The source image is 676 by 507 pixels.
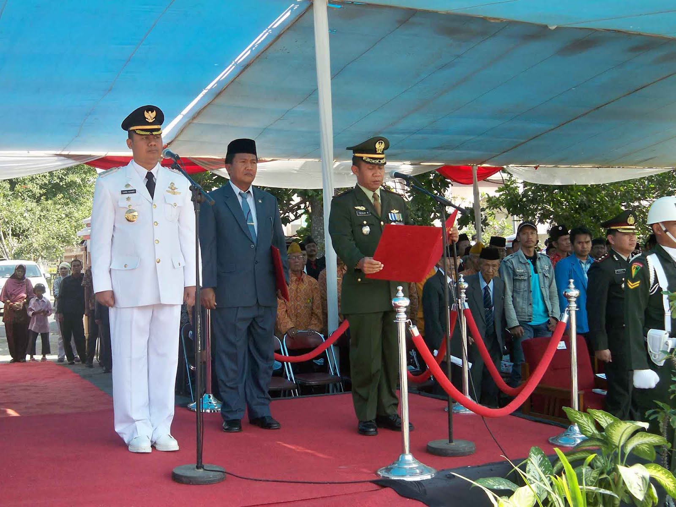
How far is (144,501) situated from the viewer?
330 cm

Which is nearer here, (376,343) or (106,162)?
(376,343)

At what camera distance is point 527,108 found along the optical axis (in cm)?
937

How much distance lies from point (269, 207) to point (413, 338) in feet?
5.19

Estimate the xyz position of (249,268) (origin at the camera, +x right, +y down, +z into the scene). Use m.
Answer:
(-0.57, 0.09, 4.80)

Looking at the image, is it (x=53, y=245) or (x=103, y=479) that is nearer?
(x=103, y=479)

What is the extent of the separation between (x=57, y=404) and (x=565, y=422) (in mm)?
5026

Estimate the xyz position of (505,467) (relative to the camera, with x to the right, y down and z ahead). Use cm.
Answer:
(88, 112, 386)

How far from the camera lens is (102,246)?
13.7 feet

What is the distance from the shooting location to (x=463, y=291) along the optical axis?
539cm

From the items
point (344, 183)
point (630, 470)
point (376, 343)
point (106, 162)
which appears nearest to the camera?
point (630, 470)

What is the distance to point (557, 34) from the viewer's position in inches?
282

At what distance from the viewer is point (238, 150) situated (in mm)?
4812

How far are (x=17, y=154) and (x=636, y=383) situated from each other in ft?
26.9

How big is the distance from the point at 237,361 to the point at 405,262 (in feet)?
4.44

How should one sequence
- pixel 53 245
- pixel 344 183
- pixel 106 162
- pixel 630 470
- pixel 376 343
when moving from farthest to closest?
pixel 53 245, pixel 344 183, pixel 106 162, pixel 376 343, pixel 630 470

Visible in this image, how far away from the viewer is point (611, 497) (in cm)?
333

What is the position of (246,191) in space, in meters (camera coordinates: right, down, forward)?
(-0.61, -0.41, 4.92)

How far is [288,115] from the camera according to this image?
884 cm

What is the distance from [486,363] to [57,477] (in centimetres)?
278

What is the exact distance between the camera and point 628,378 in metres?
5.31

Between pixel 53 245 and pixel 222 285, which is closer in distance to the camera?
pixel 222 285

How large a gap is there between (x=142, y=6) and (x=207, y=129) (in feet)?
10.4
